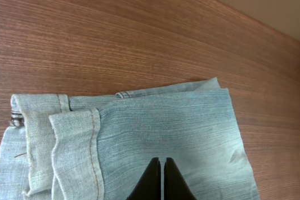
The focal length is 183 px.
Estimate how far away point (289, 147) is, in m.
0.39
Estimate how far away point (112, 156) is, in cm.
16.8
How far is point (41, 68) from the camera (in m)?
0.18
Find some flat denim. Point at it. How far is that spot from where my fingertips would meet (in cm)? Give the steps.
Where the fingertips would meet: pixel (162, 166), depth: about 9.5 cm
Flat denim: pixel (169, 120), depth: about 20.0 cm
Forward = object depth - fingertip depth = 20.0 - 9.5 = 10.5 cm
Right of the fingertips: about 0.7 cm
Down from the fingertips: about -1.3 cm
Straight-line distance = sqrt(forward^2 + right^2 + down^2) = sqrt(10.5^2 + 0.7^2 + (-1.3)^2) = 10.6 cm
